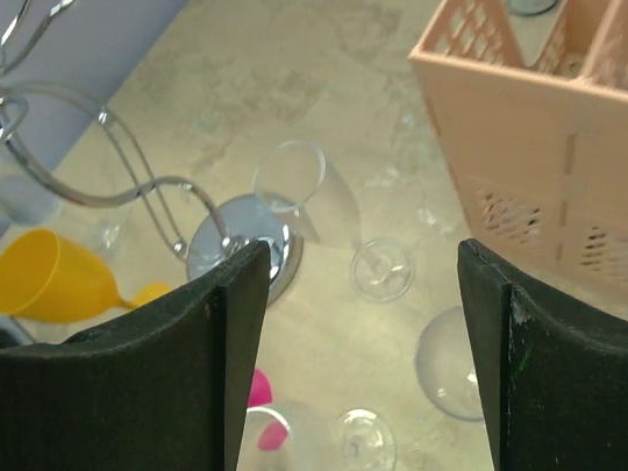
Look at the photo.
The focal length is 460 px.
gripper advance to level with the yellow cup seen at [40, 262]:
15.0 cm
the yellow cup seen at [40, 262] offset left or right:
left 32.2 cm
